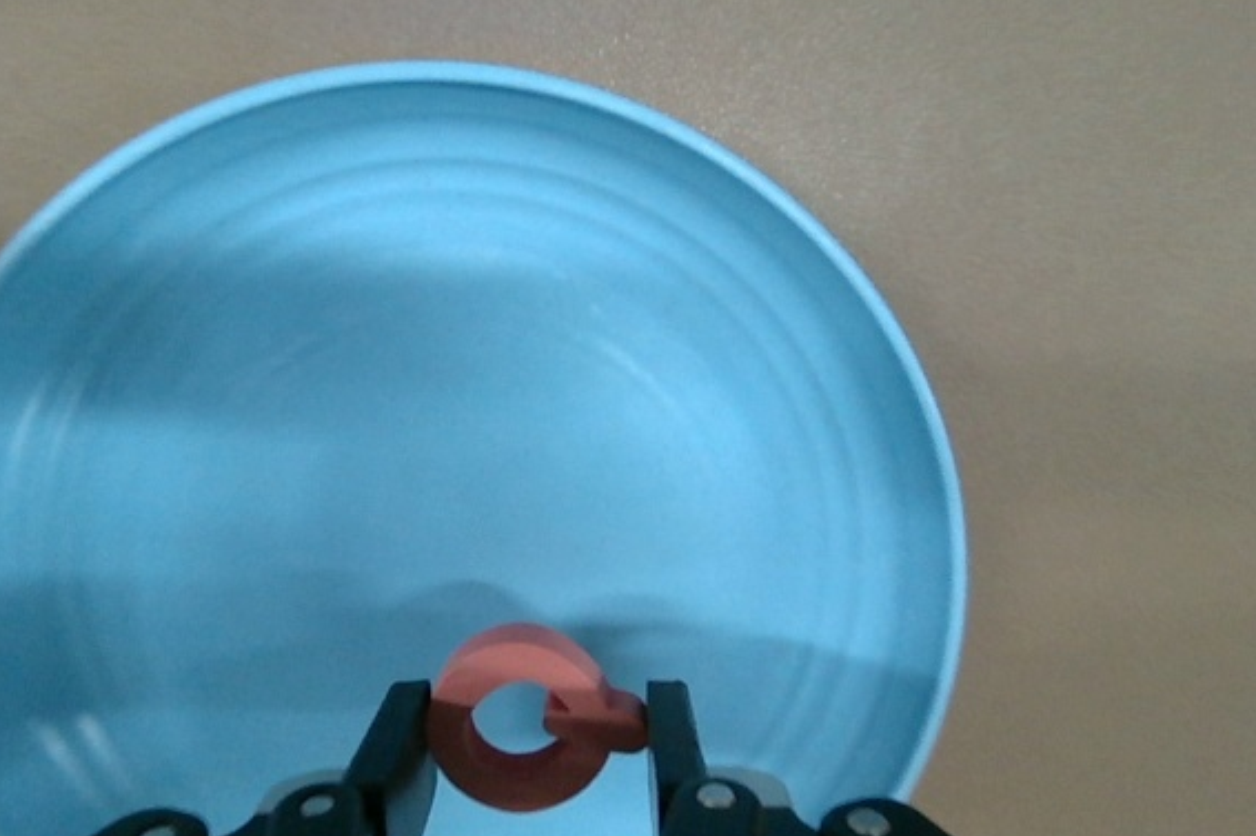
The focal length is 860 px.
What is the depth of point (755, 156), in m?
0.17
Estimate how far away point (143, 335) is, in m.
0.16
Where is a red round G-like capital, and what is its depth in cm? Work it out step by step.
Position in the image: (593, 719)
Edges: (472, 637), (579, 790)
Size in pixels = sqrt((579 - 472)**2 + (790 - 637)**2) = 187 px
Physical size ~ 3.2 cm
Distance = focal length * physical size / size in pixels = 860 * 3.2 / 187 = 14.7 cm
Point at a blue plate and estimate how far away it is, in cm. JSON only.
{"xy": [385, 362], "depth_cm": 17.0}
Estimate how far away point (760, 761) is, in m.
0.18
